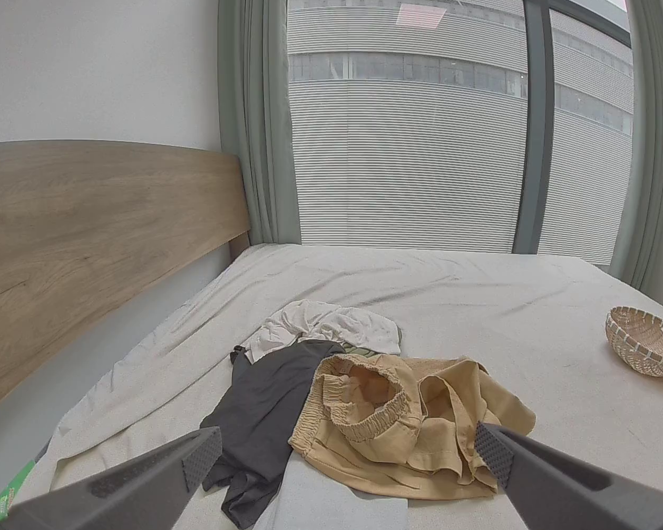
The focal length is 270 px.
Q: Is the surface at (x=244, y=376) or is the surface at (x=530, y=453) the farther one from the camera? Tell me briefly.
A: Farther: the surface at (x=244, y=376)
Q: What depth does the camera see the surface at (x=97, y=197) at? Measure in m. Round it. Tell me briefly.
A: Roughly 0.50 m from the viewpoint.
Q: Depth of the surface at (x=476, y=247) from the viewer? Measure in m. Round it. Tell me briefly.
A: Maybe 1.49 m.
